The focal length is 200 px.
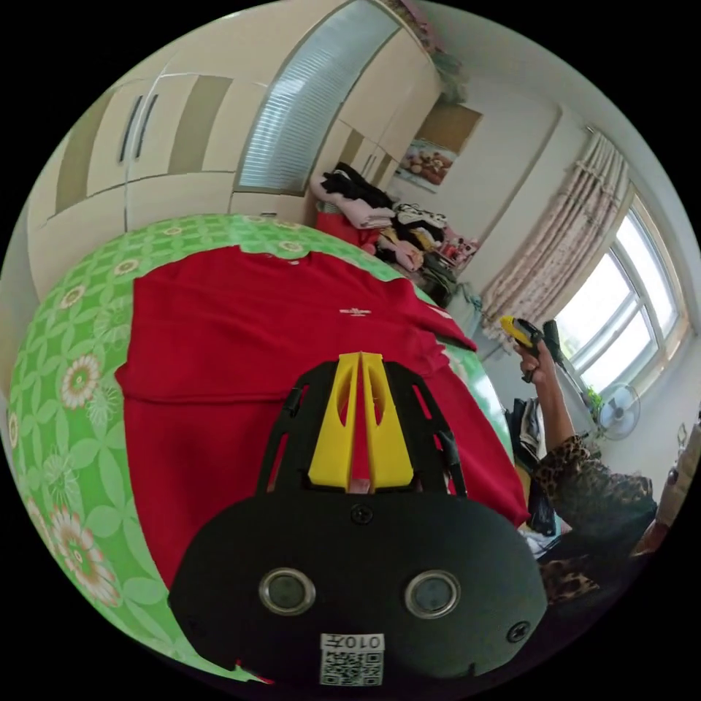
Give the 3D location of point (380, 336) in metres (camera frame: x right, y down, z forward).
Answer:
(0.054, -0.044, 0.413)

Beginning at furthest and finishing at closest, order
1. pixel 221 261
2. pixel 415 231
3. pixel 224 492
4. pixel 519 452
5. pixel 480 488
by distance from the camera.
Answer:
pixel 415 231 → pixel 519 452 → pixel 221 261 → pixel 480 488 → pixel 224 492

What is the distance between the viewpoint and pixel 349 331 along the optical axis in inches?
15.19

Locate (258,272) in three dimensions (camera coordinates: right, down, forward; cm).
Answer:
(-20.3, -18.1, 38.7)

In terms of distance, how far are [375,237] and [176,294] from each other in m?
1.534

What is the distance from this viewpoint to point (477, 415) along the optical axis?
1.280ft

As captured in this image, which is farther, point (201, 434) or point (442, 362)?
point (442, 362)

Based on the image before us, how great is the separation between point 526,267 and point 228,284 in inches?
81.94

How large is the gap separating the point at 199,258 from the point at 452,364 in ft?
2.111

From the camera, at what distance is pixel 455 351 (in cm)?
53.6

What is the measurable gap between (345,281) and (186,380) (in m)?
0.421

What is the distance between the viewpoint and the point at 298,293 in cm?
39.7

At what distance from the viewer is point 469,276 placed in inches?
68.94

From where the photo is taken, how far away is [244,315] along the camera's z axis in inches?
11.72

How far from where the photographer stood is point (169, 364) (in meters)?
0.194

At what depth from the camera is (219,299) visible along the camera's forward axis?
0.972ft

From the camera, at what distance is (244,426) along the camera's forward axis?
21.0 centimetres

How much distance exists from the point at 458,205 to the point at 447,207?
4.51 inches

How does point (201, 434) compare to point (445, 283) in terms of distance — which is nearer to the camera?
point (201, 434)

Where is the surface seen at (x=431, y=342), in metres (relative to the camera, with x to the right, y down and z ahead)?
(0.193, -0.039, 0.487)

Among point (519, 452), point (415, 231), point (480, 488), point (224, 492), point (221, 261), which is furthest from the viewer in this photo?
point (415, 231)

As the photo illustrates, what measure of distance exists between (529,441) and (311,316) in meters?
1.273

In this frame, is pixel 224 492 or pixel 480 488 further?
pixel 480 488
